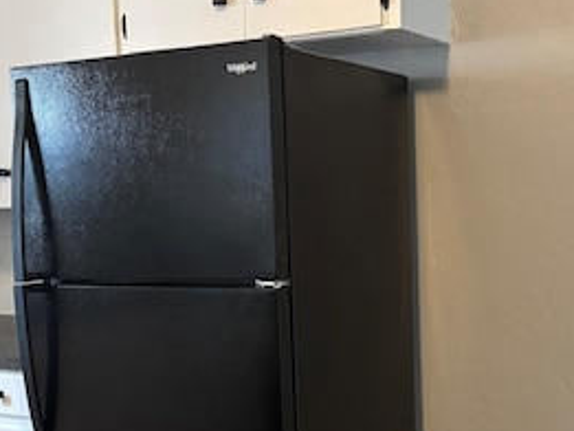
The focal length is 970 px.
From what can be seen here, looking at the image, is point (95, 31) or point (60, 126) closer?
point (60, 126)

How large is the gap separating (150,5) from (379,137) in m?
0.73

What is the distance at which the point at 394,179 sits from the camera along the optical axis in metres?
2.55

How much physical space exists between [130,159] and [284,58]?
0.41 meters

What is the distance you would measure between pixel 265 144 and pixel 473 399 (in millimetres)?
1029

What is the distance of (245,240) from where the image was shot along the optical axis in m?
2.05

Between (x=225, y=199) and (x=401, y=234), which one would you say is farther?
(x=401, y=234)

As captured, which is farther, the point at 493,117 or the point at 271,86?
the point at 493,117

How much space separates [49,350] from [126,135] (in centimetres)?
56

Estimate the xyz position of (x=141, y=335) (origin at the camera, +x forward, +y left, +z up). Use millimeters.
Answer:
(2189, 325, -271)

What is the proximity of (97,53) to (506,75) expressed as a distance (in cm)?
113

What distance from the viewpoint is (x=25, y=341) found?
2.33 meters

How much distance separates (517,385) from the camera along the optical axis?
2533 millimetres

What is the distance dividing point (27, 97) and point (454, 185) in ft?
3.64

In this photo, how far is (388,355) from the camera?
2.50 m

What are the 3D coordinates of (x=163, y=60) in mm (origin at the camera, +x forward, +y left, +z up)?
(2135, 261, 327)

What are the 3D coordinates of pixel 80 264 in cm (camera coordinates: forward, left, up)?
(227, 48, -12)

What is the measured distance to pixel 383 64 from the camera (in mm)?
2715

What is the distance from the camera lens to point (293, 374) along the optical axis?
2064 mm

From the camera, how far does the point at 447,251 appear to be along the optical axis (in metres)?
2.64

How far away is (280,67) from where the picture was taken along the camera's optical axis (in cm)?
206
